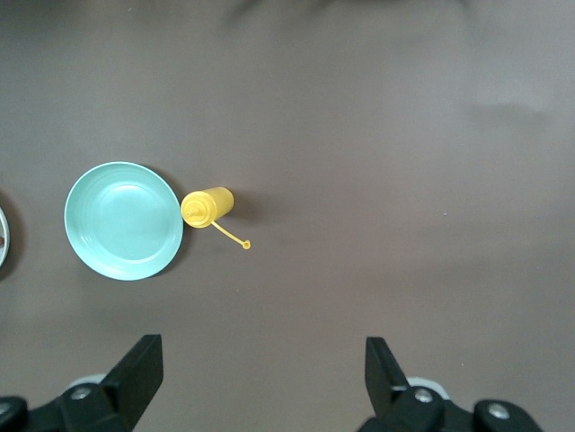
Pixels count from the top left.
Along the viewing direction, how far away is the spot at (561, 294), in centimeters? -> 60.4
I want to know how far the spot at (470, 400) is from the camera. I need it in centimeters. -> 63.8
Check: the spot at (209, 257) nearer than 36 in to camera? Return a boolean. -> true
